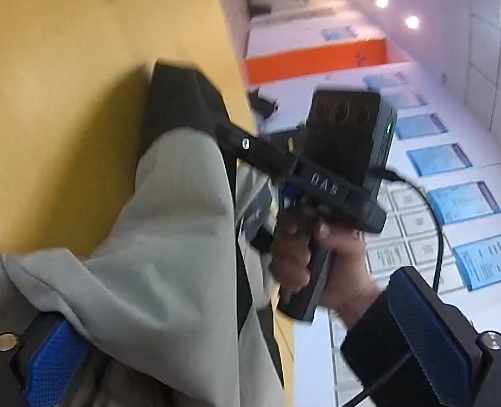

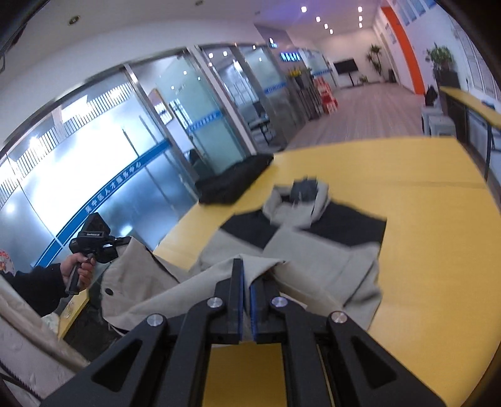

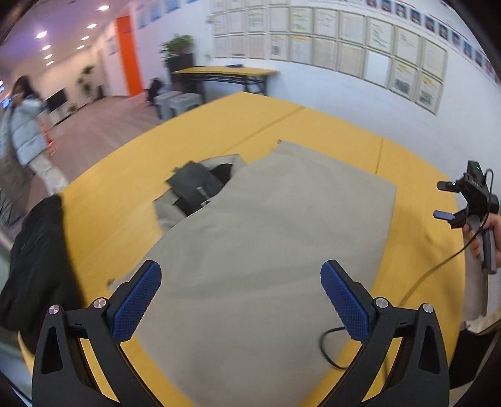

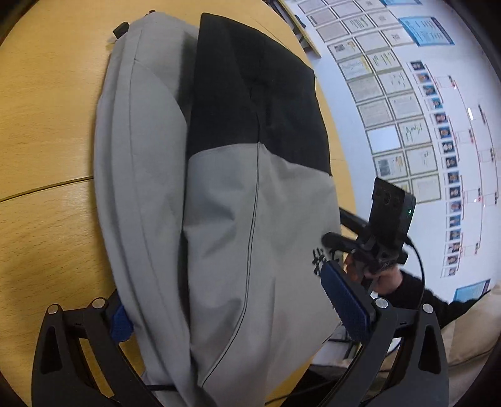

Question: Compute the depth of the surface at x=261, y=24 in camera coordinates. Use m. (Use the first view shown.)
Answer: 5.35 m

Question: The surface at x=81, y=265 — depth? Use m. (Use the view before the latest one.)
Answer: 0.31 m

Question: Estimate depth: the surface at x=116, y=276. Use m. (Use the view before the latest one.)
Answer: 0.30 m

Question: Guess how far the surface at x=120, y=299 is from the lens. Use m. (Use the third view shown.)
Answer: 0.07 m

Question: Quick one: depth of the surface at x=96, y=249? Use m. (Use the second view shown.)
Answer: 0.22 m

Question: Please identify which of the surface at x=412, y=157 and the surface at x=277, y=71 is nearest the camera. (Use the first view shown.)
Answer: the surface at x=412, y=157

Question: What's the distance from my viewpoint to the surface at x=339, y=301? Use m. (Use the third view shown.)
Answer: 0.09 m

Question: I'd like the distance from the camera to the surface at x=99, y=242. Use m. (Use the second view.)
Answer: 0.23 m

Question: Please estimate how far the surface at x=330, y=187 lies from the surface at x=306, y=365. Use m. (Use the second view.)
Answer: 0.61 m

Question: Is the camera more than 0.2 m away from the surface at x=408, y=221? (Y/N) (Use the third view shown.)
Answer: Y

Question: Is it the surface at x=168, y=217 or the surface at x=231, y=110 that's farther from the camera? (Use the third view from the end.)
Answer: the surface at x=231, y=110

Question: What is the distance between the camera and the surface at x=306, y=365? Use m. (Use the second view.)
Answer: 0.04 m

